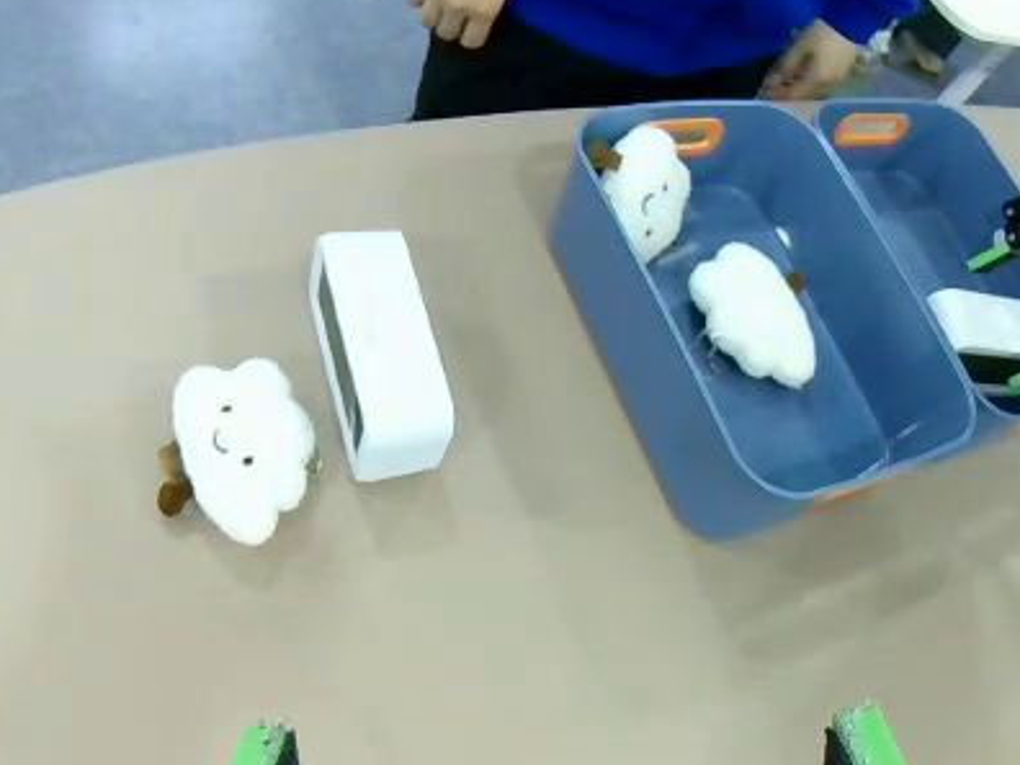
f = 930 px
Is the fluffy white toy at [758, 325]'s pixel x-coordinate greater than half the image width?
Yes.

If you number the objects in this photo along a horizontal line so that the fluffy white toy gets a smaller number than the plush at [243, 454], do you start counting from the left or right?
Right.

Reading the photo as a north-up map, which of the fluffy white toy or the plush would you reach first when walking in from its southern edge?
The plush.

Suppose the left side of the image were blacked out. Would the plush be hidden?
Yes.

